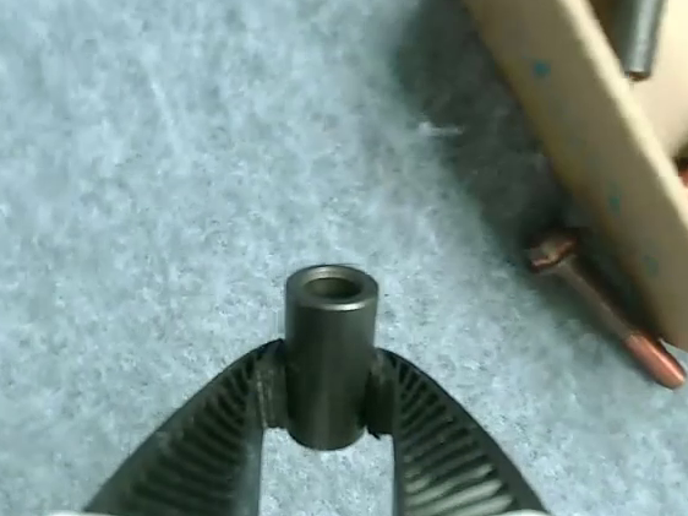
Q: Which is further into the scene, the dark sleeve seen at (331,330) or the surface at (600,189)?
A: the surface at (600,189)
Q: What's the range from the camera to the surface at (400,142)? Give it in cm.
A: about 17.9 cm
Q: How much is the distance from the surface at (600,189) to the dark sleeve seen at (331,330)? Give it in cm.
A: about 10.3 cm
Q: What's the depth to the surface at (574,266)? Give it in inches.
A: about 6.9 in
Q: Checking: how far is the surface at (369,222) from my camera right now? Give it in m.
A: about 0.181 m
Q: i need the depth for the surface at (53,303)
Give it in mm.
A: about 180 mm
